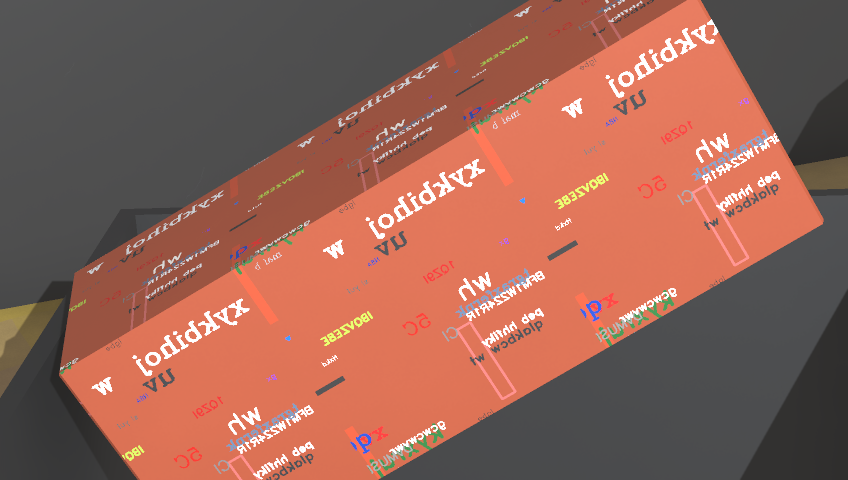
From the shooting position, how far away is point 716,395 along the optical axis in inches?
27.68

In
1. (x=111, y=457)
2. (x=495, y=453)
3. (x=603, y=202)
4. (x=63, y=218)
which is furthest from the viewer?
(x=63, y=218)

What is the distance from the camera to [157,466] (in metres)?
0.571

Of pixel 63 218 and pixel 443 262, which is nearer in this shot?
pixel 443 262

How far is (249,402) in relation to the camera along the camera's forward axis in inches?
22.31

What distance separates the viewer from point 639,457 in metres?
0.714

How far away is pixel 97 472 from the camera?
64.1 cm

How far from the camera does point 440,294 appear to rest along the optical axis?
56.0 cm

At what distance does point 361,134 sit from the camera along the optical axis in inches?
23.05

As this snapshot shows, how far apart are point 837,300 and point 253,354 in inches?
8.64

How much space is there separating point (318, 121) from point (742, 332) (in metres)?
0.461

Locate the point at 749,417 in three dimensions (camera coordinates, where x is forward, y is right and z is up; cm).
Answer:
(70.5, 10.8, -5.9)

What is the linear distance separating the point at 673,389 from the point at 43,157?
46.8 centimetres

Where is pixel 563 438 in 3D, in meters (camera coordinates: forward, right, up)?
(0.713, 0.047, -0.067)

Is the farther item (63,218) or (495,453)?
(63,218)

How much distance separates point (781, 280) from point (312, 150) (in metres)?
0.177

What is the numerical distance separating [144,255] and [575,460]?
18.8cm

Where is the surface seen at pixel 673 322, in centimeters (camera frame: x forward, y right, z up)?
(69.5, 8.2, -2.7)

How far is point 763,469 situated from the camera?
0.711 metres

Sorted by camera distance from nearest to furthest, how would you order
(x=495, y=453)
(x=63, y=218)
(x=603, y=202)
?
(x=603, y=202) < (x=495, y=453) < (x=63, y=218)

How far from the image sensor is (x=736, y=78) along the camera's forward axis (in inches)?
21.47

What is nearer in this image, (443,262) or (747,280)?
(443,262)

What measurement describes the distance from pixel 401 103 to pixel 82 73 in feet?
1.659
